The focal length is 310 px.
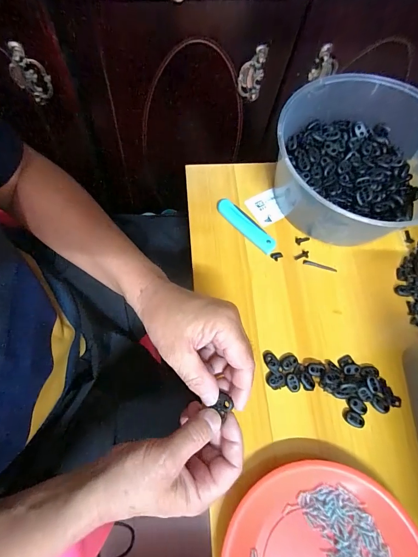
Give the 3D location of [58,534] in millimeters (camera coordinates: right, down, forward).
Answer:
(-120, 203, 236)

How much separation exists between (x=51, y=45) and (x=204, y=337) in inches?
17.45

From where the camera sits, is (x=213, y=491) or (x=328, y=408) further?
(x=328, y=408)

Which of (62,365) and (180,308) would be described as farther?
(62,365)

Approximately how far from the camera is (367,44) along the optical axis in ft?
1.695

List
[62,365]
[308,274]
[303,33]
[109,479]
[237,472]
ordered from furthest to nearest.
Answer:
1. [303,33]
2. [308,274]
3. [62,365]
4. [237,472]
5. [109,479]

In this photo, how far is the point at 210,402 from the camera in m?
0.284

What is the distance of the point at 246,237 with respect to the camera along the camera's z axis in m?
0.443

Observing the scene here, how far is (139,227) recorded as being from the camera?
50.1 centimetres

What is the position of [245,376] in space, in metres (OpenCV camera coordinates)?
(0.030, 0.086, 0.278)

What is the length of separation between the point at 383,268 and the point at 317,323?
12.5cm

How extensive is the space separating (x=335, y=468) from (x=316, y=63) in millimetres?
570

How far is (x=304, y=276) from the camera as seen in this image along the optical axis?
0.437 metres

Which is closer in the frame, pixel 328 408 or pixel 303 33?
pixel 328 408

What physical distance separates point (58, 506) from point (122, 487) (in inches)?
2.37

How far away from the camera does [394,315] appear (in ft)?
1.409

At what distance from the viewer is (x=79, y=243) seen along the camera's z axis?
0.322 metres

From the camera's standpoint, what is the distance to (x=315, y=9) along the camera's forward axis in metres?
0.462

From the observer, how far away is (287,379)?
37.7 cm

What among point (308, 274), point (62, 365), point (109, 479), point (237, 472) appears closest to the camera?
point (109, 479)

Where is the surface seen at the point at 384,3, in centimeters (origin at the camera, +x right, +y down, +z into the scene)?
(23.5, -37.3, 45.8)

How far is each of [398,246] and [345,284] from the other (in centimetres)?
10.0

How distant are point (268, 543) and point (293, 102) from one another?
51.1 cm
